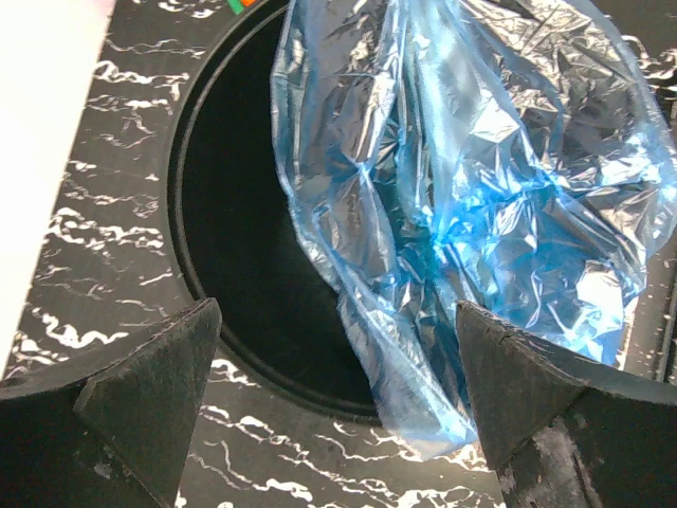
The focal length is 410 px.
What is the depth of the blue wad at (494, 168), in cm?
18.8
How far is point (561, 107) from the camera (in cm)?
18.6
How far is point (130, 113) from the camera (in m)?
0.537
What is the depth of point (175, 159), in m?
0.222
